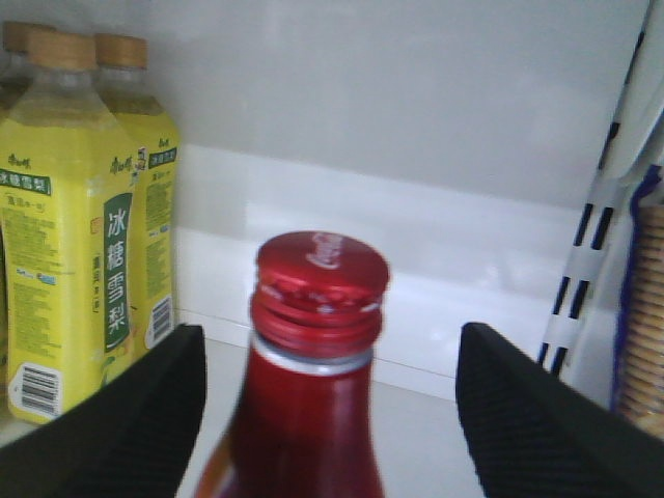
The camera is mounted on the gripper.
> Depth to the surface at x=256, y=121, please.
13.5 inches
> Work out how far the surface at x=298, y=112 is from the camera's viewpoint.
13.1 inches
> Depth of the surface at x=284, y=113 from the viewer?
13.2 inches
